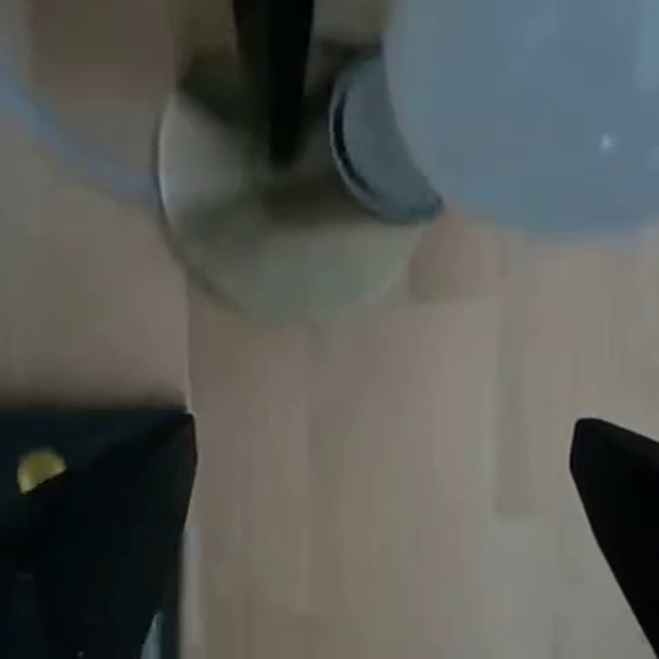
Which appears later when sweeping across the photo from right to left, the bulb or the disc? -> the disc
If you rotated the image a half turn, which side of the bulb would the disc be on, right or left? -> right
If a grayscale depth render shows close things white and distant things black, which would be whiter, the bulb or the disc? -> the bulb
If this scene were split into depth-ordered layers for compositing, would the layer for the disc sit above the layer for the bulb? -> no
